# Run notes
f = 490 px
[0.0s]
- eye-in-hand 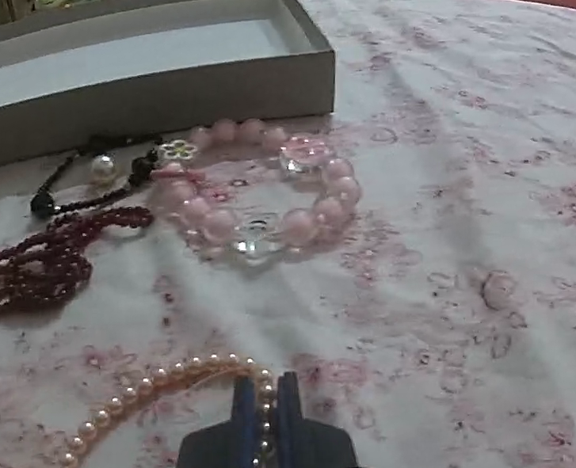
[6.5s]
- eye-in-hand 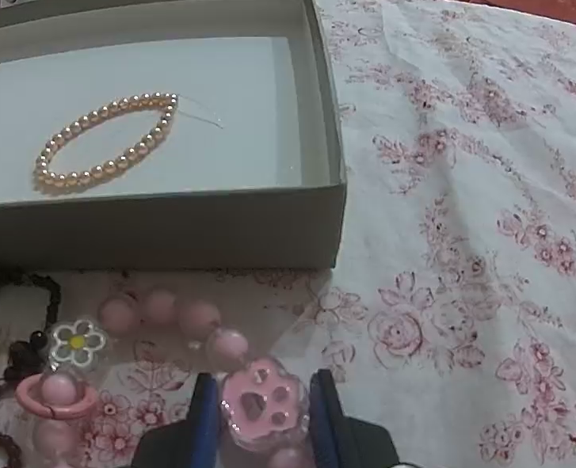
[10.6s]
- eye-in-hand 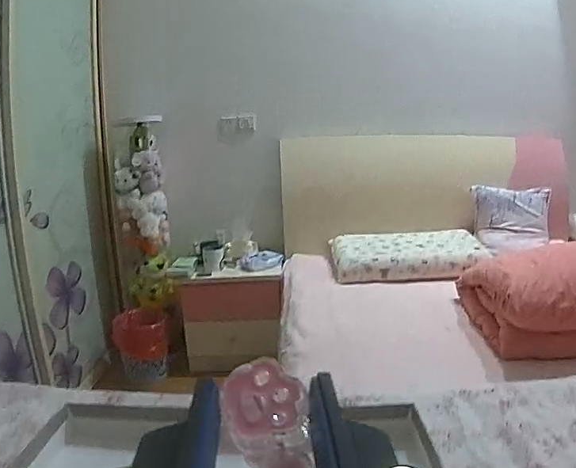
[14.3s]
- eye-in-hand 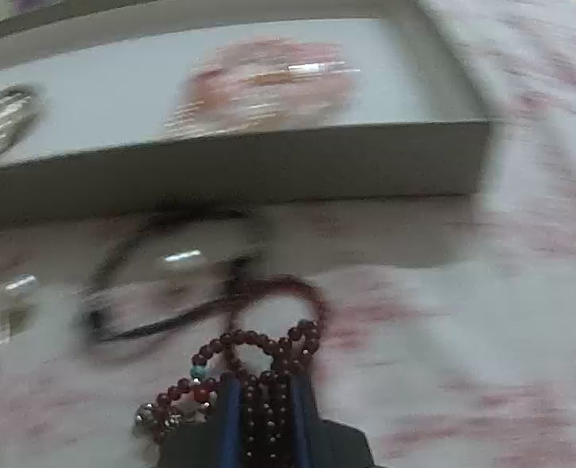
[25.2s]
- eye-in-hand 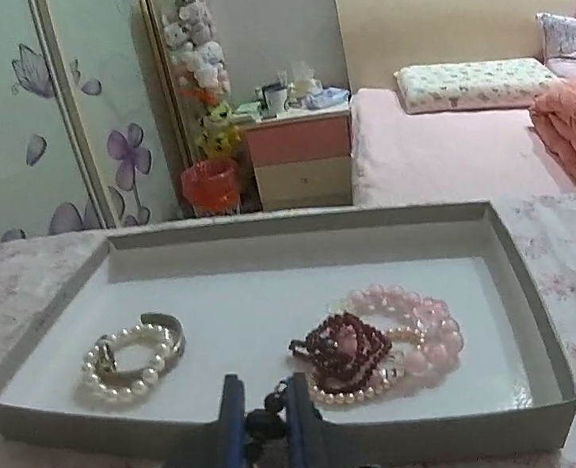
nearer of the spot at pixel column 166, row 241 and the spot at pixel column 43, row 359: The spot at pixel column 43, row 359.
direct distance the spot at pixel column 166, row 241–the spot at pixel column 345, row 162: 1720mm.
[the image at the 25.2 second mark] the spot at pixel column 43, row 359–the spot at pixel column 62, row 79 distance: 1475mm.
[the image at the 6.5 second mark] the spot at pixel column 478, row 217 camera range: 175mm.
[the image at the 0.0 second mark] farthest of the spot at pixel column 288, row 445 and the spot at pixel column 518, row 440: The spot at pixel column 518, row 440.
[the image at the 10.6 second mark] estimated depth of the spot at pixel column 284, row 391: 118mm.
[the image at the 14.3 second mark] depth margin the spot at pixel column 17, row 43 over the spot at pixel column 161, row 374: 181mm.
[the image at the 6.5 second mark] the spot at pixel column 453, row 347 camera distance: 138mm.
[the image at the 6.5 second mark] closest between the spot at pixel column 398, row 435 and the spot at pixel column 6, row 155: The spot at pixel column 398, row 435.
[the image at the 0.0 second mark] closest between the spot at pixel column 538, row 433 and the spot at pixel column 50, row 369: The spot at pixel column 538, row 433.
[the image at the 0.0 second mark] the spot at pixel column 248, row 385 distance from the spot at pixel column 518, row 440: 76mm.
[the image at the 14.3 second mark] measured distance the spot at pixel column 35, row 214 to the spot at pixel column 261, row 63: 140mm.
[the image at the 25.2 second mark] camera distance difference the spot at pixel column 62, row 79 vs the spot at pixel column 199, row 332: 1176mm.
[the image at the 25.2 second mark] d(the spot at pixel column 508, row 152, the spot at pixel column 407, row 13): 1004mm.
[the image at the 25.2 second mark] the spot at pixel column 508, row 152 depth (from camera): 1333mm.
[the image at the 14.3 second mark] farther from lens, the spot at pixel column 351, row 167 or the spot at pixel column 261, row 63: The spot at pixel column 261, row 63.
